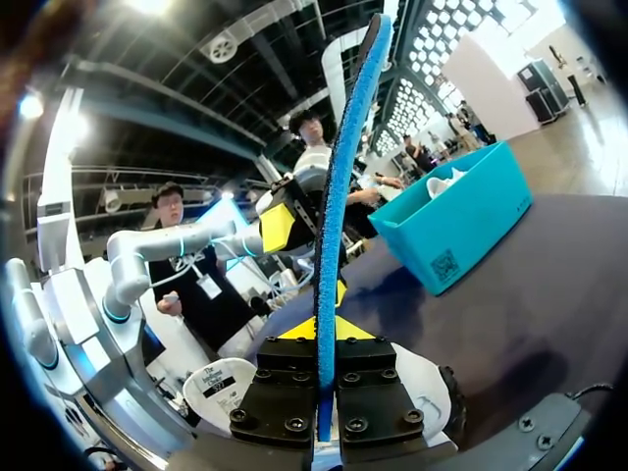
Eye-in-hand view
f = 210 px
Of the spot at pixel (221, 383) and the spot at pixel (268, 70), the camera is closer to the spot at pixel (221, 383).
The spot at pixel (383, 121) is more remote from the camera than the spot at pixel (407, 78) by 4.8 feet.
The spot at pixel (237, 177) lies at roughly 21.5 feet from the camera.
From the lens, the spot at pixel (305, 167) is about 1.1 feet away.
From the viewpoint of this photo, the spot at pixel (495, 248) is 0.9 feet away.
